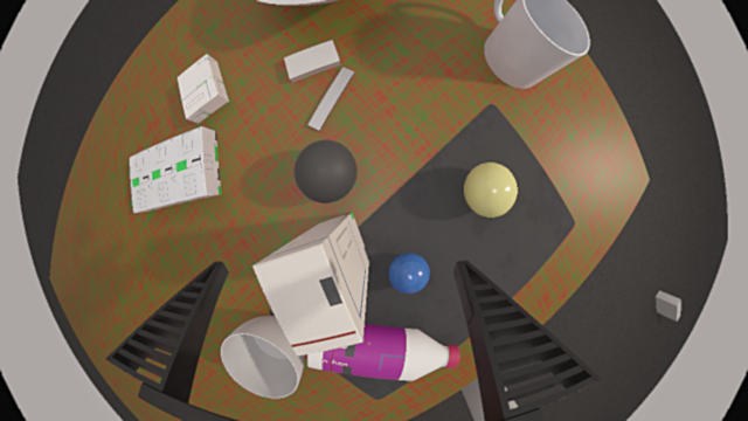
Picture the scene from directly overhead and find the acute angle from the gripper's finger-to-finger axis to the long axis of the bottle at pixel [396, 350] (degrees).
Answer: ~10°.
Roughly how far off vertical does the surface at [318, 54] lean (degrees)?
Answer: ~90°.
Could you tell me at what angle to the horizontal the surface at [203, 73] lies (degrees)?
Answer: ~1°.
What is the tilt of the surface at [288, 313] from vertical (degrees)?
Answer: ~90°.
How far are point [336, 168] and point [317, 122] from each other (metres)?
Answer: ~0.084 metres.
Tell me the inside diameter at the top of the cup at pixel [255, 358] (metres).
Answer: ~0.091 metres.
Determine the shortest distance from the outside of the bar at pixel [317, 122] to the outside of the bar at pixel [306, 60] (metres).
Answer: ~0.007 metres.
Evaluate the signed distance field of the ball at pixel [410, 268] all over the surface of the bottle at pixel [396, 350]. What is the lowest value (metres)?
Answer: ~0.045 metres.
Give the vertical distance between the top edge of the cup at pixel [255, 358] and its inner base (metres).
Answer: ~0.065 metres.
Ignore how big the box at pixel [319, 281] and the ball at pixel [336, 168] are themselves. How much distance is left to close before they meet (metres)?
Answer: ~0.017 metres.
